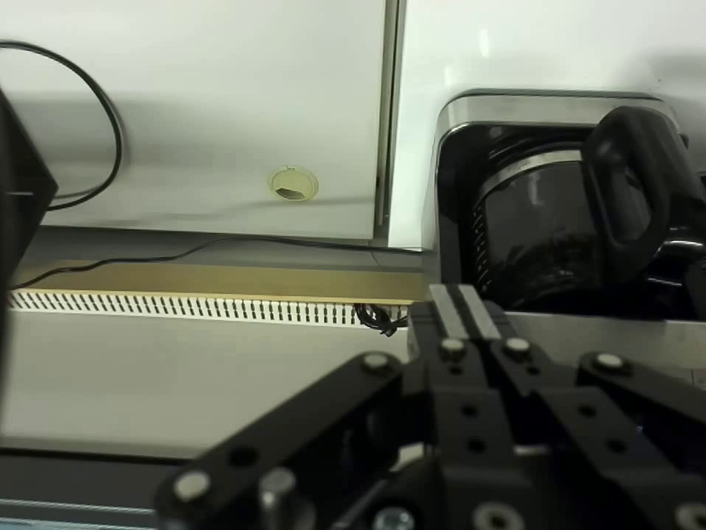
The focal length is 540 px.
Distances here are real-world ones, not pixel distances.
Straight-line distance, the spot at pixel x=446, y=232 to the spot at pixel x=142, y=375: 51.5 cm.
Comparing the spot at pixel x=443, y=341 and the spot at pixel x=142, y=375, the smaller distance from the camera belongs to the spot at pixel x=443, y=341.
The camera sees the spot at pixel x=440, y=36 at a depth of 43.5 cm.
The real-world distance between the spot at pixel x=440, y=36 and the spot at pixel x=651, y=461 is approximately 41.2 cm.
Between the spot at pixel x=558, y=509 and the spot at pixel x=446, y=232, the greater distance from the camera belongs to the spot at pixel x=446, y=232.
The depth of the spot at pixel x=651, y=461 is 8.6 cm.
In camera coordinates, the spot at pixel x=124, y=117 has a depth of 70.7 cm.
